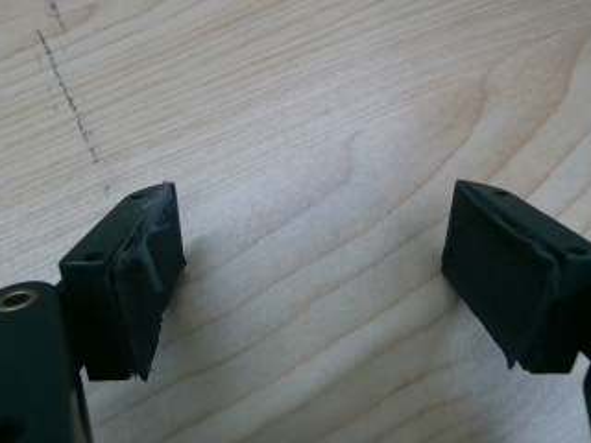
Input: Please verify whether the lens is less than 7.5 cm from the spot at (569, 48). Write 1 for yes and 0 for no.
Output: 0
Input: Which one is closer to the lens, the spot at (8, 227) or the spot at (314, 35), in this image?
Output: spot at (8, 227)
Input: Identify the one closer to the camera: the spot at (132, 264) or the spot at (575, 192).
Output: spot at (132, 264)
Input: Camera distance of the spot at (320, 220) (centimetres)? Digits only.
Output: 11.1
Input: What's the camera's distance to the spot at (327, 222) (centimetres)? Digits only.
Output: 11.1
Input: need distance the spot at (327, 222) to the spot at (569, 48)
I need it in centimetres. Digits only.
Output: 11.3
